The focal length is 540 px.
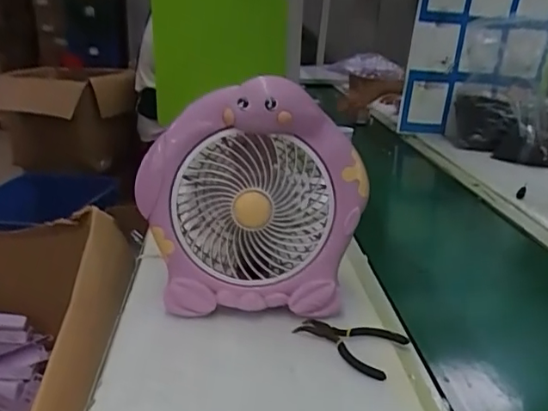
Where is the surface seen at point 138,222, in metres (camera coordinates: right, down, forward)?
(-0.520, 0.064, 2.057)

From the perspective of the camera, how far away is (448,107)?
1577 mm

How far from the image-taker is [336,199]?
0.64 m

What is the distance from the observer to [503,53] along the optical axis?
1.38 metres

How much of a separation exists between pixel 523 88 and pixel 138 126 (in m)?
1.82

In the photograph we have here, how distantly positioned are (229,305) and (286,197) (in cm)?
14.8

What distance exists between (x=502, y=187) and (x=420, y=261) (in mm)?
458

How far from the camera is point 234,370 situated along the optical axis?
58.0cm

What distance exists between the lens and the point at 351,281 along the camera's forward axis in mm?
719

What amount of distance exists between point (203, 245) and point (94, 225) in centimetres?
34.6

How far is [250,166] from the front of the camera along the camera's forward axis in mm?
660

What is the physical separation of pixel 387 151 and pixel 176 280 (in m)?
0.96

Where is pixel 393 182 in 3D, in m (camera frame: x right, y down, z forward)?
(0.333, -0.064, 1.534)

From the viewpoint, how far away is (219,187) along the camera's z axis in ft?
2.26

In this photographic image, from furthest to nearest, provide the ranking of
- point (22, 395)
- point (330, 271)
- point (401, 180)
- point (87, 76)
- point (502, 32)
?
point (87, 76) → point (401, 180) → point (502, 32) → point (22, 395) → point (330, 271)

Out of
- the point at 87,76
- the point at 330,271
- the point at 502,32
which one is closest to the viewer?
the point at 330,271

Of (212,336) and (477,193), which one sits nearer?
(212,336)

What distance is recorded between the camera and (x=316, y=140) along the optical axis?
2.050 ft

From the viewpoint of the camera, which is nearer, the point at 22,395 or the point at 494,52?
the point at 22,395

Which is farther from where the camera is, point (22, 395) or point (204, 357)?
point (22, 395)

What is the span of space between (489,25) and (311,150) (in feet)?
2.85

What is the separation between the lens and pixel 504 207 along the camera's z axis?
1.03 m

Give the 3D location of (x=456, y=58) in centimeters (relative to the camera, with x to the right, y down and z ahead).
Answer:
(44.5, -35.9, 135.1)
